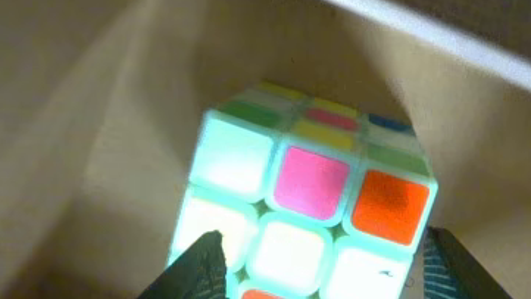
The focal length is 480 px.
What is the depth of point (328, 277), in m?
0.11
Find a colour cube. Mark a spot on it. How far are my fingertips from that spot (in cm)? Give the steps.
Where the fingertips would meet: pixel (309, 257), depth ≈ 9.5 cm
Colour cube: pixel (312, 186), depth ≈ 11.1 cm
Forward = object depth − fingertip depth = 11.1 − 9.5 = 1.6 cm
Right of the fingertips ≈ 0.1 cm
Down from the fingertips ≈ -1.1 cm
Distance = √(forward² + right² + down²) = √(1.6² + 0.1² + (-1.1)²) = 1.9 cm
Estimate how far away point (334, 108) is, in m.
0.16
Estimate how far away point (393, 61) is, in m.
0.16
